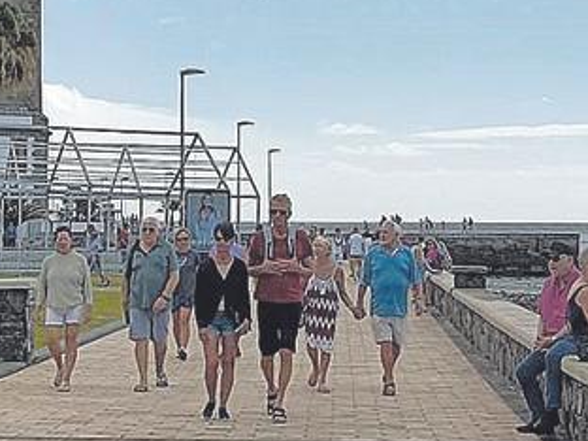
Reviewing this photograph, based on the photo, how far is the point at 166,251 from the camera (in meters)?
16.2

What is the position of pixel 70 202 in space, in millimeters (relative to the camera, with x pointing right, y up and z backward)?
(-5264, 424, -41082)

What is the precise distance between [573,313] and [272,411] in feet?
9.61

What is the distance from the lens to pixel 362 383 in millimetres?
17628

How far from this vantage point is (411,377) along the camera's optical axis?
1843cm

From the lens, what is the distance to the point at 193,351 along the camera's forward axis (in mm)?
22136

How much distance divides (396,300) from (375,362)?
199 inches

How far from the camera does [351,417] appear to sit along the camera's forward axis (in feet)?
46.9

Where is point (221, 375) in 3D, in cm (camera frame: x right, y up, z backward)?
(-58, -124, -1404)

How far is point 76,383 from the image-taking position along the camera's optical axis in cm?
1682

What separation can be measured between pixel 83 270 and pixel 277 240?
9.05ft

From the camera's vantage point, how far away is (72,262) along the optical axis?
16.0 meters

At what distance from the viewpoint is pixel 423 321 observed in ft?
103

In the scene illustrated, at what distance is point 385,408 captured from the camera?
15.1 meters

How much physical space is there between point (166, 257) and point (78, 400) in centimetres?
165

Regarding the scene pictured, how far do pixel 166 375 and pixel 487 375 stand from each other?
3.43 metres

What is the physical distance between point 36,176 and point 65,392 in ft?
76.6

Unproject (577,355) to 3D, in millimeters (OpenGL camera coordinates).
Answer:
(1946, -924, -12134)
